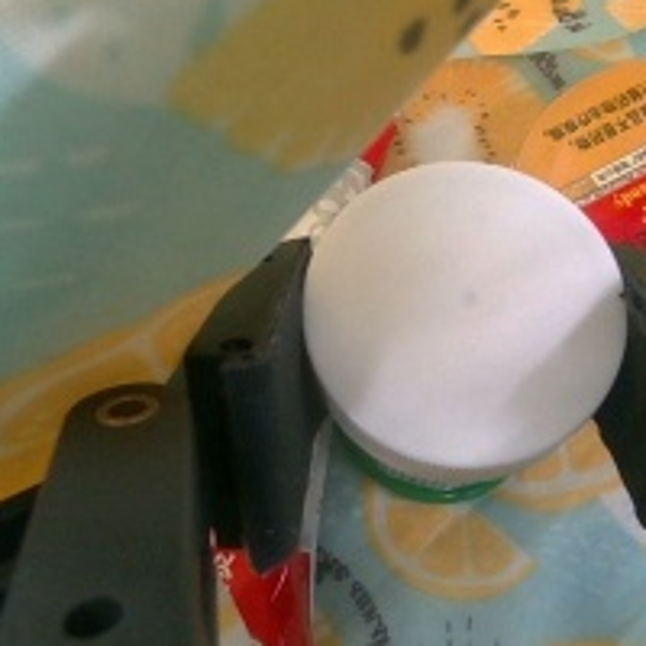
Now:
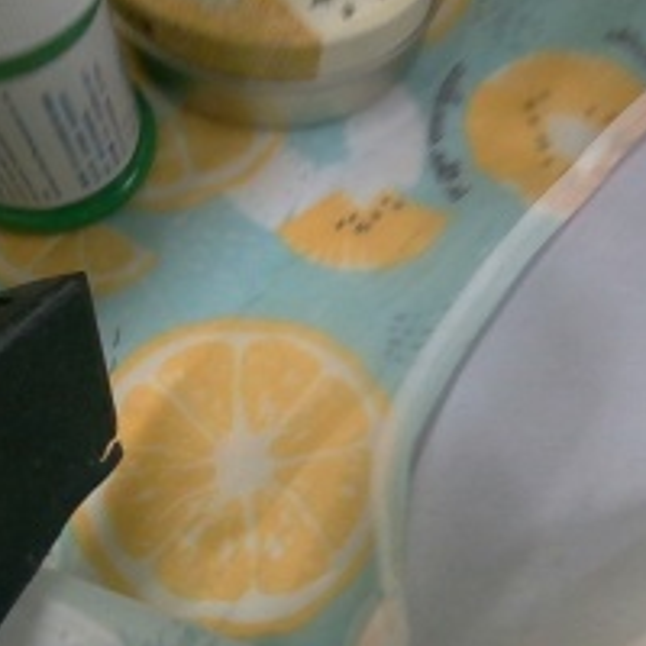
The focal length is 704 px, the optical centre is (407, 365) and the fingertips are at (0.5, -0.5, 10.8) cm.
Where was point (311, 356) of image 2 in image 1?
out of view
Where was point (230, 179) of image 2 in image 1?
[606, 482]
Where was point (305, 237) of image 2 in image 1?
out of view
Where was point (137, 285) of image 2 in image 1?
[517, 592]
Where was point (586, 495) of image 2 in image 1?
out of view
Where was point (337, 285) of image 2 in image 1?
out of view
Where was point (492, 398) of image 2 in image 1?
out of view
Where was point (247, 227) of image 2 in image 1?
[620, 537]
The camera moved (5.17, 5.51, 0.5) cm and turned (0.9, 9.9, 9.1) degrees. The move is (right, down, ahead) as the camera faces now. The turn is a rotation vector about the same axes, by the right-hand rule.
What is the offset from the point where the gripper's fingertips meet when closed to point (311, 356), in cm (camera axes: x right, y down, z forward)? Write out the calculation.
In image 1: out of view, so can't triangulate
Depth by eye ~ 12.3 cm
Right of the camera = (x - centre x) * depth / focal length = (311 - 407) * 12.3 / 704 = -1.7 cm
Down from the camera = (y - centre y) * depth / focal length = (356 - 365) * 12.3 / 704 = -0.2 cm
From the fingertips = (right, down, depth) - fingertips = (-1.7, -0.2, 12.3) - (0.5, -0.5, 10.8) = (-2.2, 0.3, 1.5) cm
Would the fingertips close on that exact spot? maybe
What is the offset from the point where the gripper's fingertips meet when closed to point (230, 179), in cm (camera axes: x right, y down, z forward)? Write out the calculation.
In image 1: (606, 482)
Lens distortion: small
Without the rotation = (606, 482) rotated by (-0.9, -9.9, -9.1) degrees = (496, 467)
Parallax in y = 467 - 179 = 288 px
Pixels from centre = 467 - 365 = 102 px
Depth = (focal length * move down - pixels from centre * move ahead) / parallax = (704 * 5.51 - 102 * 0.5) / 288 = (3879.04 - 51) / 288 = 3828.04 / 288 = 13.3 cm
Right of the camera = (x - centre x) * depth / focal length = (230 - 407) * 13.3 / 704 = -3.3 cm
Down from the camera = (y - centre y) * depth / focal length = (179 - 365) * 13.3 / 704 = -3.5 cm
From the fingertips = (right, down, depth) - fingertips = (-3.3, -3.5, 13.3) - (0.5, -0.5, 10.8) = (-3.8, -3.0, 2.5) cm
Would the fingertips close on that exact spot? no
